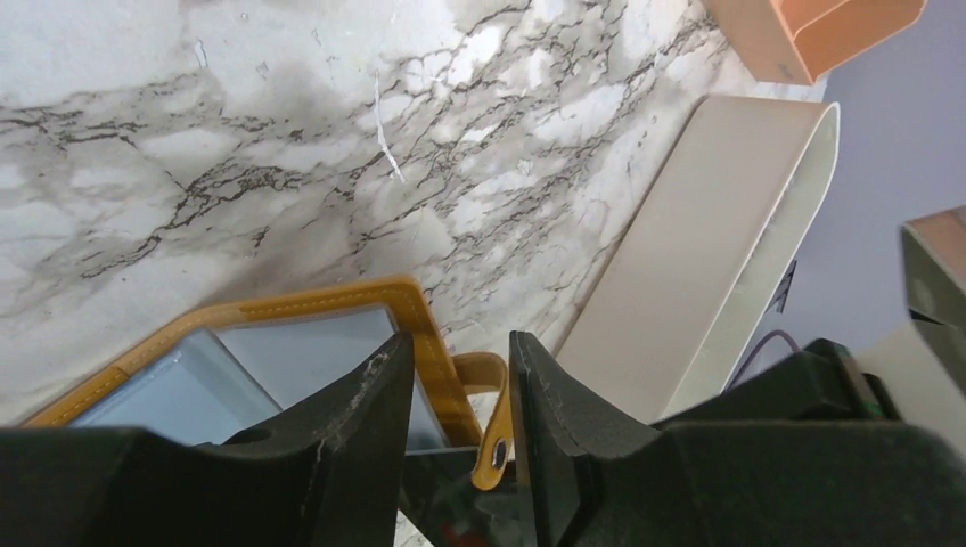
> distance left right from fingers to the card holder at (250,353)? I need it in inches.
left 2.9 inches
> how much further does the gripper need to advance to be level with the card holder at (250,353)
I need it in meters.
0.006 meters
